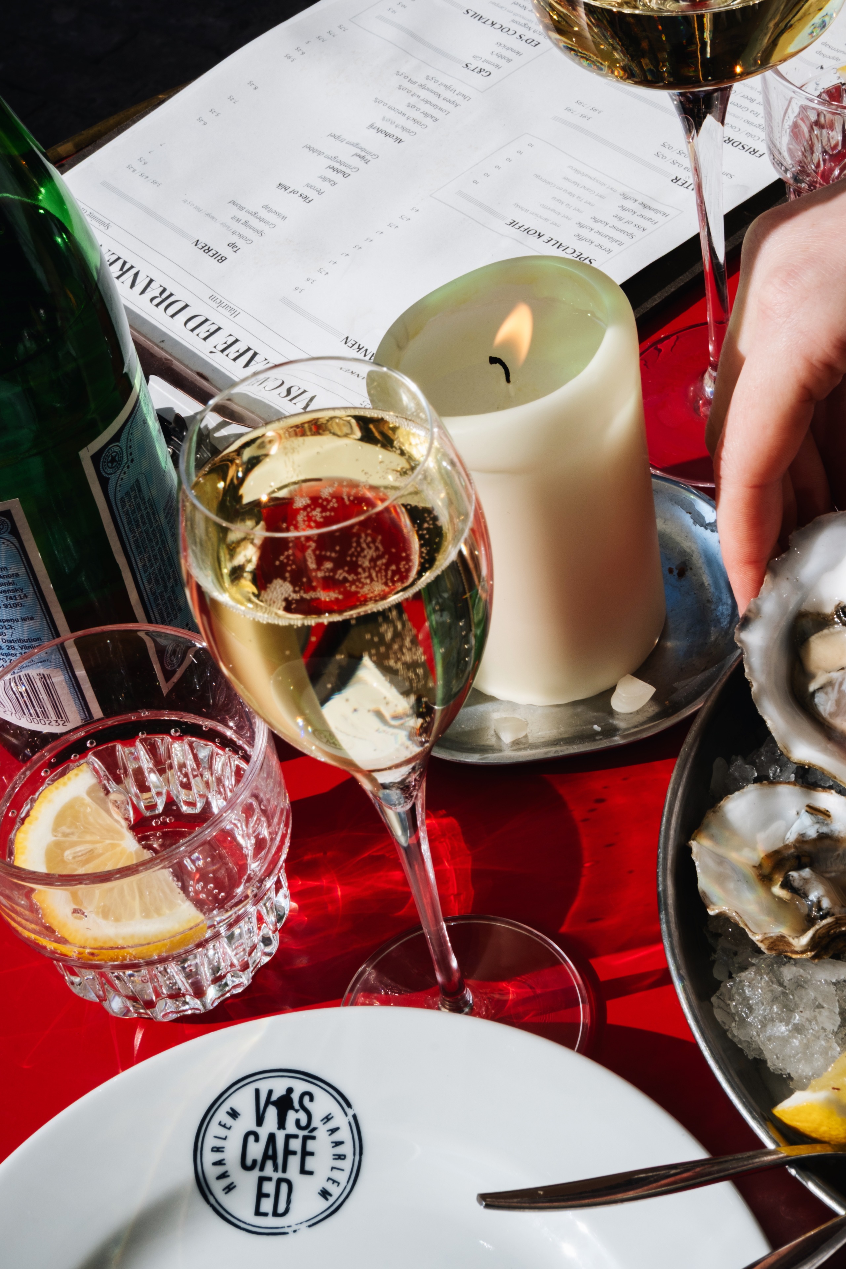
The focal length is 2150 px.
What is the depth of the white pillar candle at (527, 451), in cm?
63.0
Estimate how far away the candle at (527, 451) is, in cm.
63.0
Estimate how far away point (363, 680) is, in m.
0.470
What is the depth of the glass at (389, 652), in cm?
50.4
